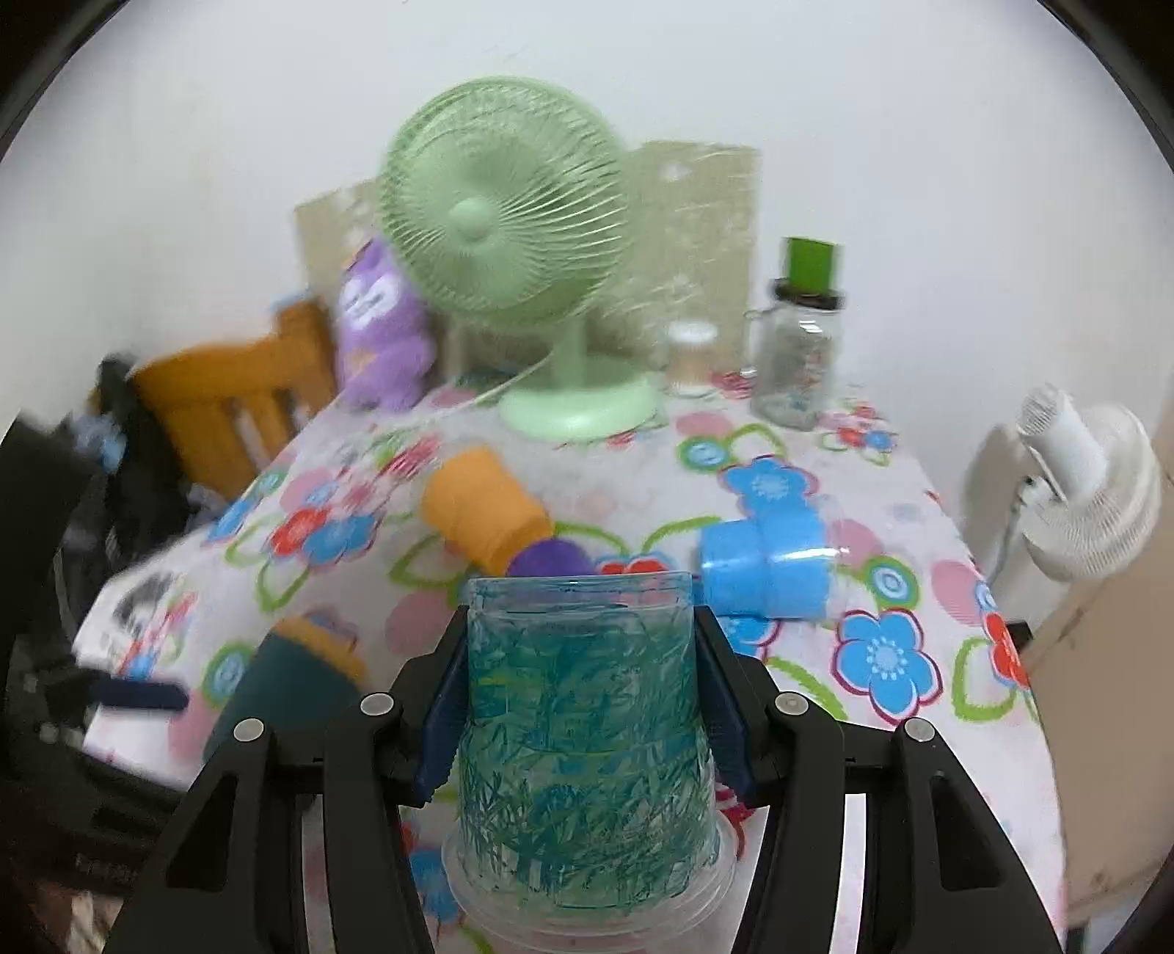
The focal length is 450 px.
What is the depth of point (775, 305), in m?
0.366
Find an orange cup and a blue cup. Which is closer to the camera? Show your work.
Orange cup: pixel (475, 501), depth ~ 27.4 cm
Blue cup: pixel (772, 568), depth ~ 22.0 cm
Depths: 22.0 < 27.4
Closer: blue cup
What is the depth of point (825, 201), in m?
0.378
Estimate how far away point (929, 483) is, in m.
0.340
